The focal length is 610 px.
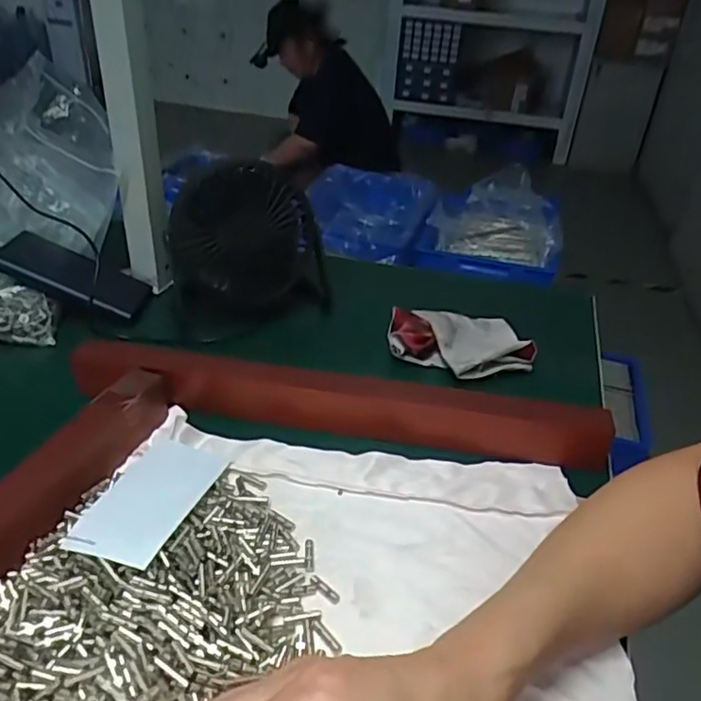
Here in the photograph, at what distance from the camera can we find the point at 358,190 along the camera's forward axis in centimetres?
171.5

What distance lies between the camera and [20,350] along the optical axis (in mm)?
532

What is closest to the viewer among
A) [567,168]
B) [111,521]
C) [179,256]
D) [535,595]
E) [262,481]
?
[535,595]

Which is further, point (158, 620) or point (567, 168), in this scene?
point (567, 168)

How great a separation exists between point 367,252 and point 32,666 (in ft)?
3.866

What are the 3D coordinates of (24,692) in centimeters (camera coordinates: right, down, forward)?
(-14.9, 15.6, 27.8)

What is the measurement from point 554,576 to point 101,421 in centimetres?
29.2

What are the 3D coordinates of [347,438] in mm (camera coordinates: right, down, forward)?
(-2, 65, 448)

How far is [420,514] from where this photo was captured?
392 millimetres

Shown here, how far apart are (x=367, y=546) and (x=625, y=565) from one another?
0.145 metres

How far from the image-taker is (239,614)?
1.044ft

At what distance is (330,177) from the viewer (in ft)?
5.475

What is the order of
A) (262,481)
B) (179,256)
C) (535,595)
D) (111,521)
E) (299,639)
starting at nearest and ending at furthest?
(535,595) → (299,639) → (111,521) → (262,481) → (179,256)

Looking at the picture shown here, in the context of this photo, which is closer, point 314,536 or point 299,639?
point 299,639

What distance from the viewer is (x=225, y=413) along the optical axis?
472mm

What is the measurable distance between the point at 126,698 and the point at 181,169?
2.275 meters

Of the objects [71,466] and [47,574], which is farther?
[71,466]

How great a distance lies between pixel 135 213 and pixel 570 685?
0.507 meters

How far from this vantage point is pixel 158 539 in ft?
1.155

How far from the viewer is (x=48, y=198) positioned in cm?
58.3

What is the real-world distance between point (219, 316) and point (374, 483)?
0.774 feet

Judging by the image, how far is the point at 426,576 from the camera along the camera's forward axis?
354mm

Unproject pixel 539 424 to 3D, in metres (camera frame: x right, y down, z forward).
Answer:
(0.130, 0.051, 0.416)
